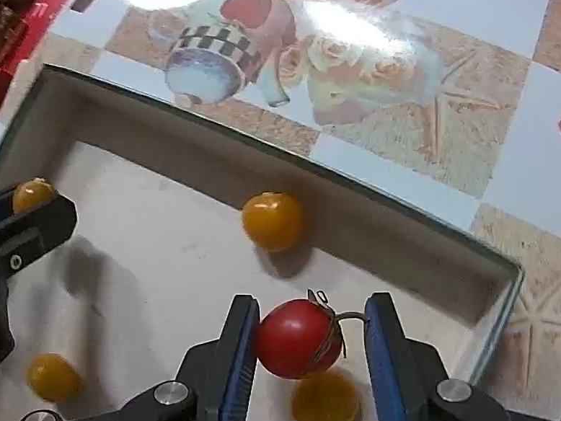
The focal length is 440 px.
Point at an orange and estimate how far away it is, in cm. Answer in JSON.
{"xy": [270, 217], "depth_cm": 14.4}
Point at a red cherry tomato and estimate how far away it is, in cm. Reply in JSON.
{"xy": [298, 337], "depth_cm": 11.1}
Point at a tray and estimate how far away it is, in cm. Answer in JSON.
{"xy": [146, 279], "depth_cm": 16.7}
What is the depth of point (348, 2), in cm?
18.1
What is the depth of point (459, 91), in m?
0.161
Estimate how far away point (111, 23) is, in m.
0.213
